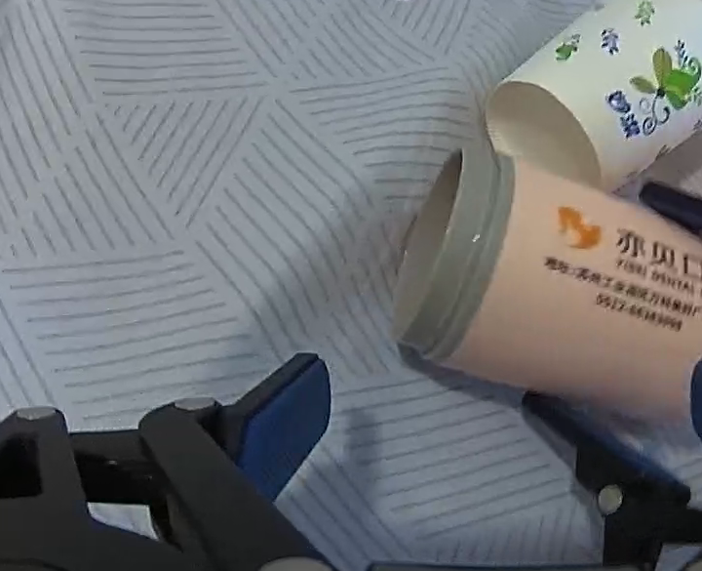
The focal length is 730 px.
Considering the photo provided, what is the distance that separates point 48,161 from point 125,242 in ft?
0.121

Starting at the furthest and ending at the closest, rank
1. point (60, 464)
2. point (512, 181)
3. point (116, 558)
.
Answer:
point (512, 181)
point (60, 464)
point (116, 558)

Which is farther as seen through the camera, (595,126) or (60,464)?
(595,126)

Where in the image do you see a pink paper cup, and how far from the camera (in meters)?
(591, 265), 0.183 meters

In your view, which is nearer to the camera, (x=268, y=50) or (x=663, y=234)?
(x=663, y=234)

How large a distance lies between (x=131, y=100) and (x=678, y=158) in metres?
0.221

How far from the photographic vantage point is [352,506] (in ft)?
0.667

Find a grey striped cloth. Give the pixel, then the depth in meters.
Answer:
(124, 142), 0.220 meters

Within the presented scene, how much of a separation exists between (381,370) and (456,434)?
0.031m

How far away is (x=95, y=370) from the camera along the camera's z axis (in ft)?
0.636

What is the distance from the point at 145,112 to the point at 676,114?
17.8 centimetres

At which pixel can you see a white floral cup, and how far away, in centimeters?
(623, 78), 21.7 centimeters

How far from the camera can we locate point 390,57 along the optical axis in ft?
0.842

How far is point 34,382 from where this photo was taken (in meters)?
0.188

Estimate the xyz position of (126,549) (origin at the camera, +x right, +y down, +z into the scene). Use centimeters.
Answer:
(-2.4, 2.7, 6.9)

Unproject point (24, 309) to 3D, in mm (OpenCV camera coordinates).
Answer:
(-95, 9, 195)

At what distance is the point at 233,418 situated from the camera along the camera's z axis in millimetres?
112

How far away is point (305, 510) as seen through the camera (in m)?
0.197

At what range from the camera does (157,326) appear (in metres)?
0.203

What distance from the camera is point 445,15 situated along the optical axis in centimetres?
27.2
